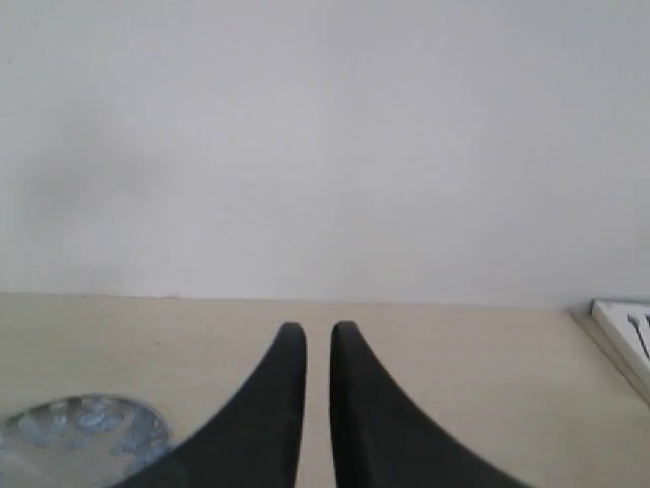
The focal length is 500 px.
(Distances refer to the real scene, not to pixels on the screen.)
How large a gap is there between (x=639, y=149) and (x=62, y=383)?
0.782m

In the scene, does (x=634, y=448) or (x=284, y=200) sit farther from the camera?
(x=284, y=200)

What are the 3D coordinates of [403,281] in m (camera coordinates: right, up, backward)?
(0.122, -0.088, -0.760)

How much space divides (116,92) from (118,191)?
13.8cm

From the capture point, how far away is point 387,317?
2.472 ft

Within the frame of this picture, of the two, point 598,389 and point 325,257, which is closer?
point 598,389

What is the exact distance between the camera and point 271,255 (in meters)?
0.745

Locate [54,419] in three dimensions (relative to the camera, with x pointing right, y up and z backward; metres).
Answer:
(-0.278, -0.202, -0.522)

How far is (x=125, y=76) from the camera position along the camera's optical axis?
0.644 m

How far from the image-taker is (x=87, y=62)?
63.9 cm

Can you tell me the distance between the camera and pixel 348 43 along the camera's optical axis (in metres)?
0.622

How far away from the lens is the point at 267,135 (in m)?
0.670

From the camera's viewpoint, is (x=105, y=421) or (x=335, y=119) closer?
(x=105, y=421)

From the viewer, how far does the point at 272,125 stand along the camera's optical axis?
0.665m

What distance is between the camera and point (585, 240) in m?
0.727

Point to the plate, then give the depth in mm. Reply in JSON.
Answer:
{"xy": [51, 459], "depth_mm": 479}

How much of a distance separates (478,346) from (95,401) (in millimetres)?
479

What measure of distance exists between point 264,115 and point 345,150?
0.386 ft
